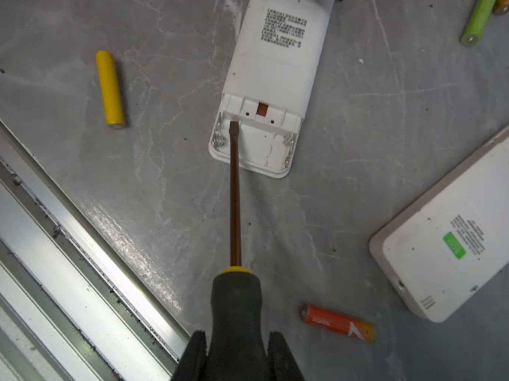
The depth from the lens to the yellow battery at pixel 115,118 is 0.155m.
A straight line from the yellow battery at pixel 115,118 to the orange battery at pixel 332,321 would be 0.174m long.
